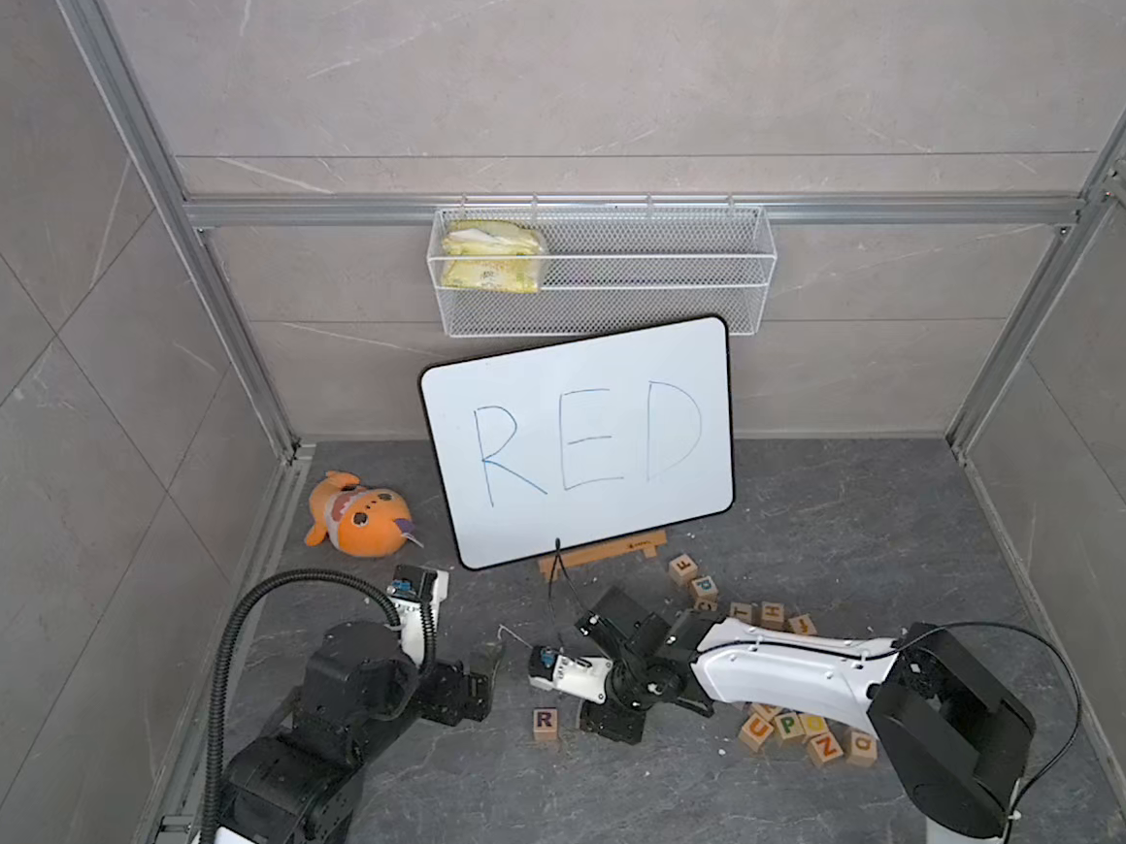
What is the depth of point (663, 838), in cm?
82.6
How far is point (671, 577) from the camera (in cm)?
104.7
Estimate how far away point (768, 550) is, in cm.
108.9
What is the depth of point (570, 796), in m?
0.855
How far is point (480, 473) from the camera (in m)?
0.943
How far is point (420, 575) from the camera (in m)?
0.623
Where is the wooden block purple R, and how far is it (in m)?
(547, 723), 0.882 m
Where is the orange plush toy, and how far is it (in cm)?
(366, 522), 101.5 cm
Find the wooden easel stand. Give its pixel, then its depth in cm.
(648, 545), 103.8 cm
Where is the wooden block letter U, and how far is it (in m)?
(756, 730), 0.875 m
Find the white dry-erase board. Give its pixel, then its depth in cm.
(554, 447), 95.3 cm
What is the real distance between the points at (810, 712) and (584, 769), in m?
0.388
